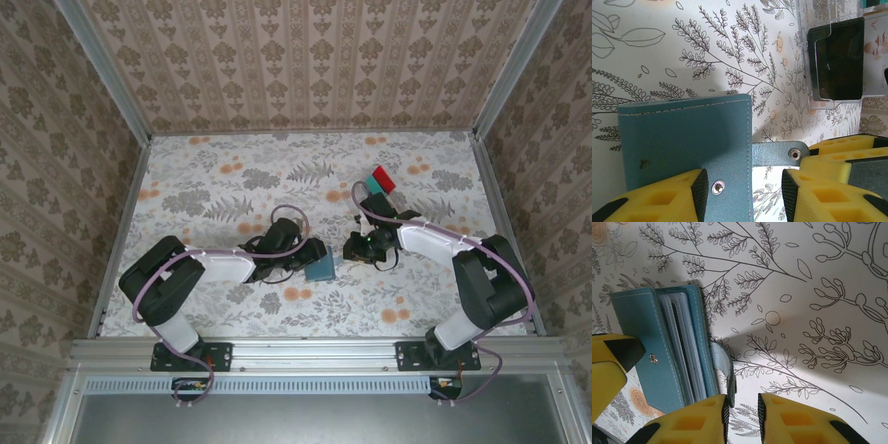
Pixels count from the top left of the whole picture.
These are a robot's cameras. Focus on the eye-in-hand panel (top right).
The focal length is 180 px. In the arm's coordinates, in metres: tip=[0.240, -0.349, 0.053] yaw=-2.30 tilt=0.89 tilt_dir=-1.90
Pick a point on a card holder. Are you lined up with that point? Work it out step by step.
Card holder: pixel (679, 139)
Going straight down, the gripper lands at: (721, 167)
Gap right in the picture ≈ -0.024 m
Gap up in the picture ≈ 0.022 m
Picture right, in the arm's axes = (cos(yaw), sin(yaw)) = (cos(-2.30), sin(-2.30)) = (-0.666, -0.746)
Picture up, in the arm's axes = (-sin(yaw), cos(yaw)) = (0.746, -0.666)
Move = gap right · picture right + gap up · picture up = -0.024 · (-0.666, -0.746) + 0.022 · (0.746, -0.666) = (0.032, 0.003) m
Target = tip + move = (0.240, -0.349) + (0.032, 0.003) = (0.272, -0.346) m
Distance to move = √(0.032² + 0.003²) = 0.032 m
Lined up (within 0.02 m)? 0.032 ≥ 0.02, so no
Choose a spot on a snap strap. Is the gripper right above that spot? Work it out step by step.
Snap strap: pixel (777, 154)
Going straight down, the gripper lands at: (721, 167)
Gap right in the picture ≈ 0.056 m
Gap up in the picture ≈ -0.009 m, ignoring height (the point only appears above the landing spot because of the viewpoint)
Picture right, in the arm's axes = (cos(yaw), sin(yaw)) = (cos(-2.30), sin(-2.30)) = (-0.666, -0.746)
Picture up, in the arm's axes = (-sin(yaw), cos(yaw)) = (0.746, -0.666)
Move = gap right · picture right + gap up · picture up = 0.056 · (-0.666, -0.746) + (-0.009) · (0.746, -0.666) = (-0.044, -0.036) m
Target = tip + move = (0.240, -0.349) + (-0.044, -0.036) = (0.196, -0.385) m
Distance to move = √((-0.044)² + (-0.036)²) = 0.057 m
Lined up (within 0.02 m)? 0.057 ≥ 0.02, so no
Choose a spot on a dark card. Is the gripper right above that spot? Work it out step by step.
Dark card: pixel (837, 60)
Going straight down, the gripper lands at: (721, 167)
Gap right in the picture ≈ 0.156 m
Gap up in the picture ≈ 0.073 m
Picture right, in the arm's axes = (cos(yaw), sin(yaw)) = (cos(-2.30), sin(-2.30)) = (-0.666, -0.746)
Picture up, in the arm's axes = (-sin(yaw), cos(yaw)) = (0.746, -0.666)
Move = gap right · picture right + gap up · picture up = 0.156 · (-0.666, -0.746) + 0.073 · (0.746, -0.666) = (-0.049, -0.165) m
Target = tip + move = (0.240, -0.349) + (-0.049, -0.165) = (0.191, -0.514) m
Distance to move = √((-0.049)² + (-0.165)²) = 0.172 m
Lined up (within 0.02 m)? 0.172 ≥ 0.02, so no
